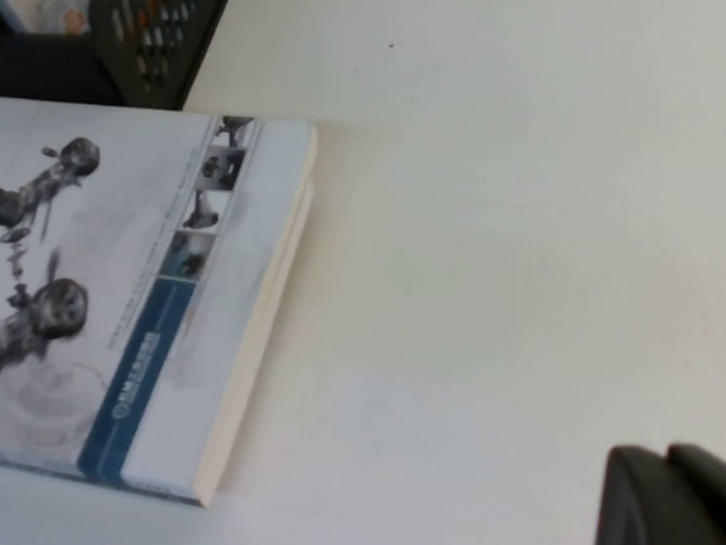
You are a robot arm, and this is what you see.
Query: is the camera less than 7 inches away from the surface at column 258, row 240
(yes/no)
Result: no
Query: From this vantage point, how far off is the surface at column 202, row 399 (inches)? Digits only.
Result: 13.1
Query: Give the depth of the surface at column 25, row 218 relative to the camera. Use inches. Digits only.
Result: 15.6
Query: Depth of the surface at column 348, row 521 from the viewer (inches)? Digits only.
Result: 13.4
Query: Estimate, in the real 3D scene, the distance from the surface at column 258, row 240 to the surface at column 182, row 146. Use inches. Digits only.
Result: 2.9
